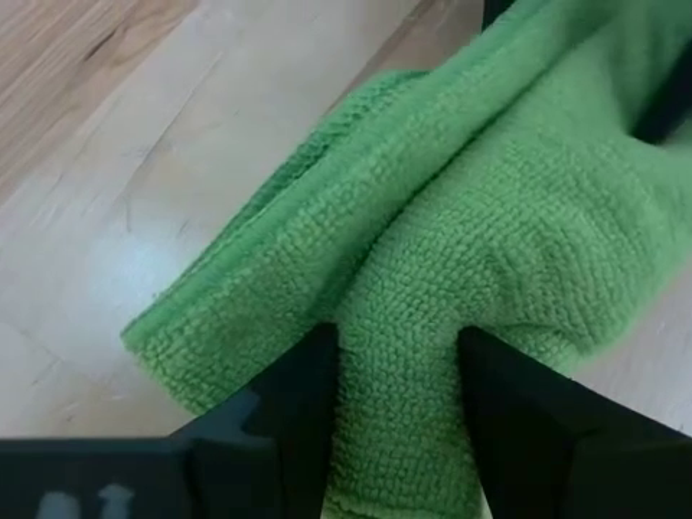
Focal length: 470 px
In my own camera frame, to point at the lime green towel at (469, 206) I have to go up.
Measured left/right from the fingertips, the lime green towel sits 16 millimeters to the right.
